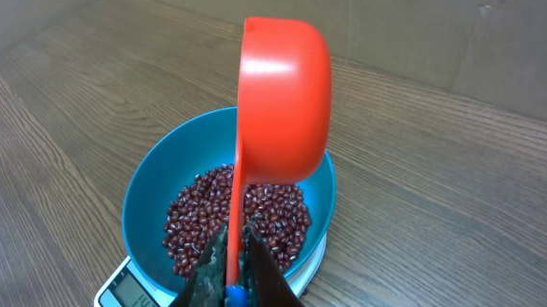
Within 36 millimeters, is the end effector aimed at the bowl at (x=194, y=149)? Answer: no
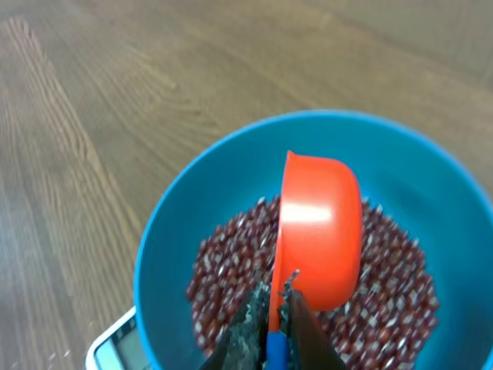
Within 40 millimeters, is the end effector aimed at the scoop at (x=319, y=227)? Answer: yes
